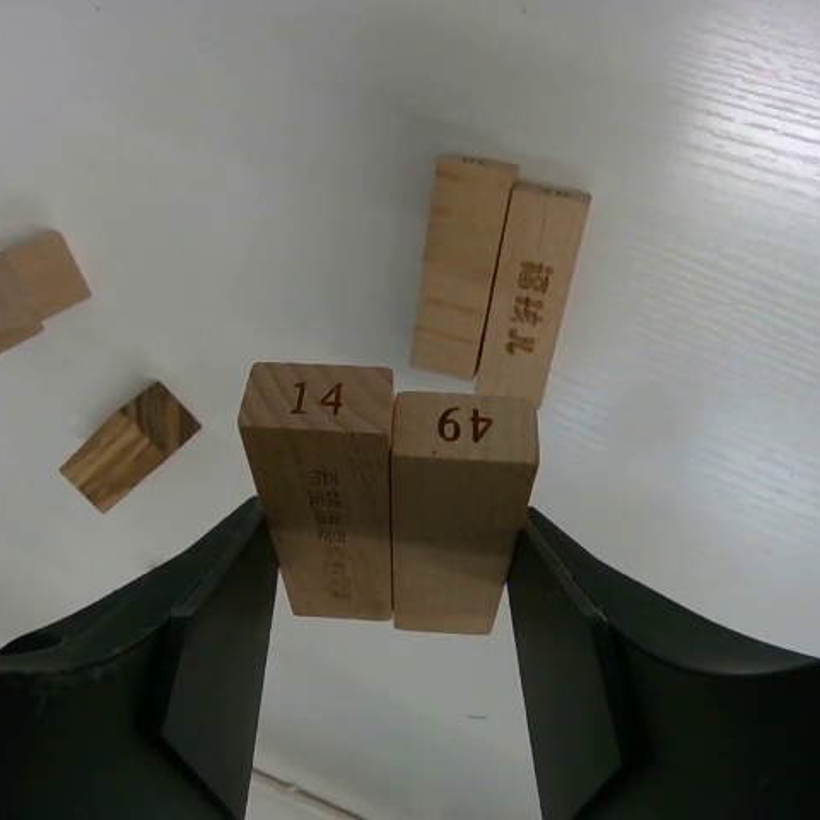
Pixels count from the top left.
The nearer to the camera, of the short light-tan wooden block at [311, 419] and the tiny cube at [152, 426], is the short light-tan wooden block.
The distance of the short light-tan wooden block at [311, 419] from the tiny cube at [152, 426] is about 20 centimetres.
Measured across, the tiny cube at [152, 426] comes to 3 centimetres.
